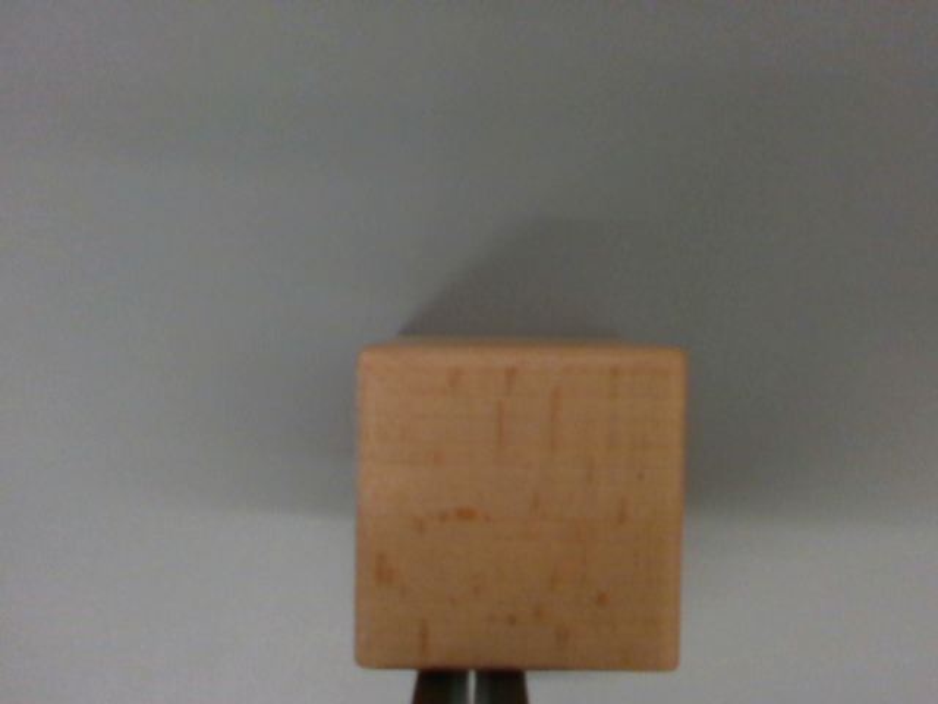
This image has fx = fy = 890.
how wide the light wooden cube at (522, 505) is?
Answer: Roughly 4cm.
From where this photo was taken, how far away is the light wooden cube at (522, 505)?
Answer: About 11cm.
